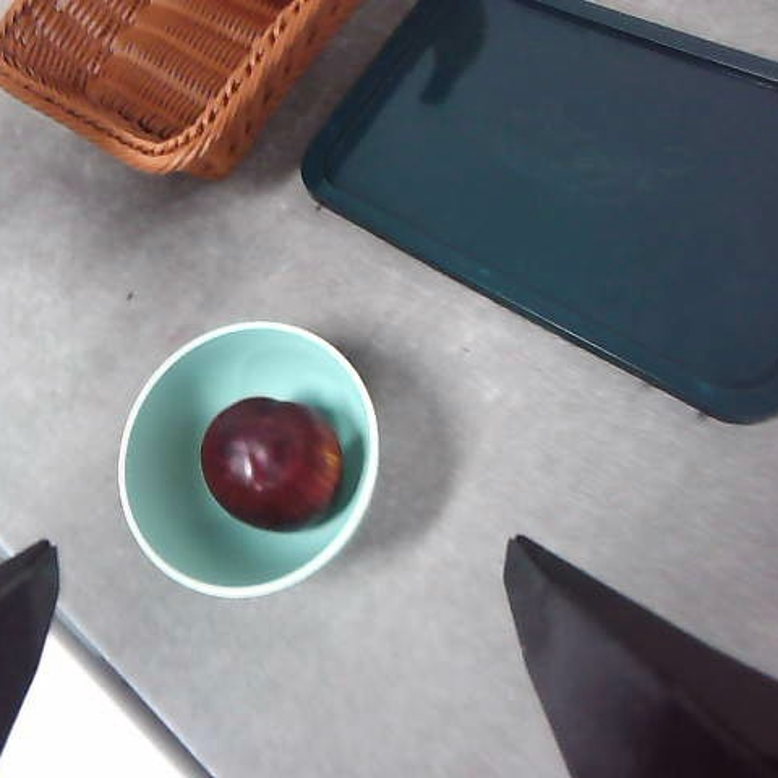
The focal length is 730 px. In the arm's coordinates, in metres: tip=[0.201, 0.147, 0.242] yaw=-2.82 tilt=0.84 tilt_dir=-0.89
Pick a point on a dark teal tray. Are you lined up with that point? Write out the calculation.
Dark teal tray: at (594, 180)
Where the gripper would land if lowered vertically: (464, 647)
Offset right in the image ≈ 0.082 m
Offset up in the image ≈ 0.211 m
Image right, in the arm's axes = (cos(yaw), sin(yaw)) = (cos(-2.82), sin(-2.82)) = (-0.949, -0.316)
Image up, in the arm's axes = (-sin(yaw), cos(yaw)) = (0.316, -0.949)
Move = offset right * image right + offset up * image up = 0.082 * (-0.949, -0.316) + 0.211 * (0.316, -0.949) = (-0.011, -0.226) m
Target = tip + move = (0.201, 0.147) + (-0.011, -0.226) = (0.190, -0.079) m
Distance to move = sqrt((-0.011)^2 + (-0.226)^2) = 0.226 m
Lined up (within 0.02 m)? 0.226 >= 0.02, so no
